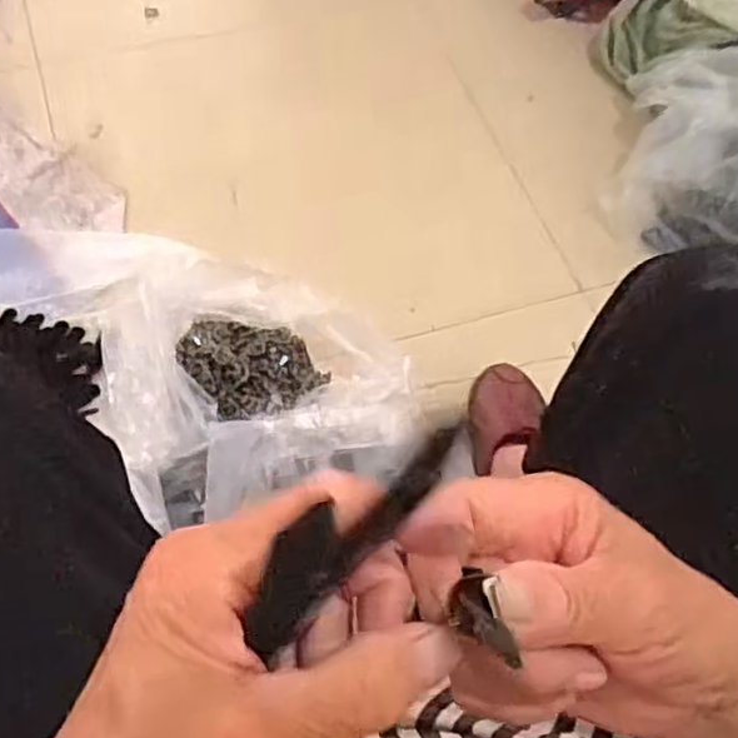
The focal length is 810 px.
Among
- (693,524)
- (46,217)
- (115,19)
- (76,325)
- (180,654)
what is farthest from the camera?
(115,19)

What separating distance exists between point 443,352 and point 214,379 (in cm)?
28.6

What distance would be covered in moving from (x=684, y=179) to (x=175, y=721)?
1041 mm

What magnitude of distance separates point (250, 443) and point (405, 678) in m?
0.568

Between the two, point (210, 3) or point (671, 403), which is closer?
point (671, 403)

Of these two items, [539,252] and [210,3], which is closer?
[539,252]

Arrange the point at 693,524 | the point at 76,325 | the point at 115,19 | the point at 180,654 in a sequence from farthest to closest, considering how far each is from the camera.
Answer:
1. the point at 115,19
2. the point at 76,325
3. the point at 693,524
4. the point at 180,654

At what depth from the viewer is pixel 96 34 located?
1248 millimetres

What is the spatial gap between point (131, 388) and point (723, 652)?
693 millimetres

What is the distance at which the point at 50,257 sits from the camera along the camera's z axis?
3.268 feet

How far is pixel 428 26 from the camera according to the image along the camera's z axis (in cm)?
129.5

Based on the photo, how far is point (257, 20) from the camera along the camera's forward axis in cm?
129.8

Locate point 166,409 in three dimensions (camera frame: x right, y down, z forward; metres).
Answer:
(-0.215, 0.043, 0.853)

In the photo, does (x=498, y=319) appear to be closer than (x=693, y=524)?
No

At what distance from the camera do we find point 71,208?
1.053 meters

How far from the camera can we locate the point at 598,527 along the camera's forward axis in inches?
10.12

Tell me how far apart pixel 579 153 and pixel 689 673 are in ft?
3.412

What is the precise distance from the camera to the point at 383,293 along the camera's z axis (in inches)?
42.04

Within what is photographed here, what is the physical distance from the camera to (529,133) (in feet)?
3.920

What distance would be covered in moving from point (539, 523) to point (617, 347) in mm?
311

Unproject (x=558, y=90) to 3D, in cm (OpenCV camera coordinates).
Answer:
(29.0, -42.8, 124.9)

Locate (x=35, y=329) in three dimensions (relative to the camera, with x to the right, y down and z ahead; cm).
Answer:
(-38.7, -4.6, 92.3)

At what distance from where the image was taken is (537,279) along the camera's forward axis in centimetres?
106.9
